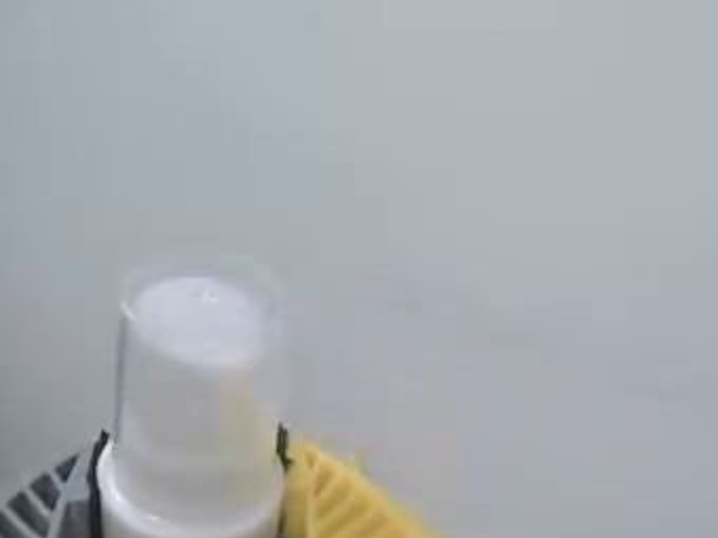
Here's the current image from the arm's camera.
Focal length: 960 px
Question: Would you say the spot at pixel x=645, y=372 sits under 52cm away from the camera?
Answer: no

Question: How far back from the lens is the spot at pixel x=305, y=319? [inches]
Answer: I'd say 34.1in.

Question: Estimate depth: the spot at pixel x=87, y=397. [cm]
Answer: Looks like 109.1cm.

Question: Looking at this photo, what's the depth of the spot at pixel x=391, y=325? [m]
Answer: It's 0.807m away.

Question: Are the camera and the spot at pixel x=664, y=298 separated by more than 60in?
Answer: no

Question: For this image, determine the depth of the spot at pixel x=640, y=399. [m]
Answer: It's about 0.685m away.

